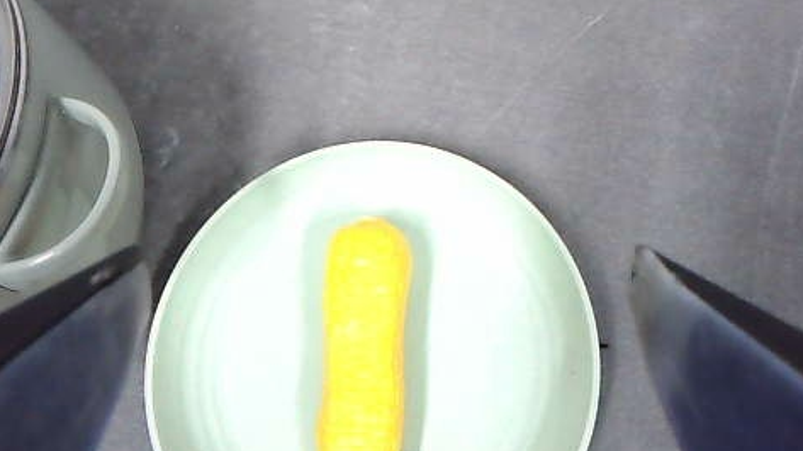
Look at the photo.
Q1. Checking: how far is the corn at pixel (364, 365) from my camera right now in cm? Leave out the unit.
A1. 32.4

Q2. how do i move the hand so it points straight at the plate at pixel (515, 289), left/right and up/down
Use cm.
A2. 6.0 right / 13.5 down

Q3. In the gripper frame, where vertically is the corn at pixel (364, 365) compared with the gripper's line of pointing in cm?
A3. 14.2 down

Q4. In the left-right direction, how far is the corn at pixel (364, 365) from the fingers in cm?
A4. 1.1 left

Q5. How far forward of the tool tip is the plate at pixel (515, 289), along the tool axis in cm? Leave out the unit.
A5. 19.4

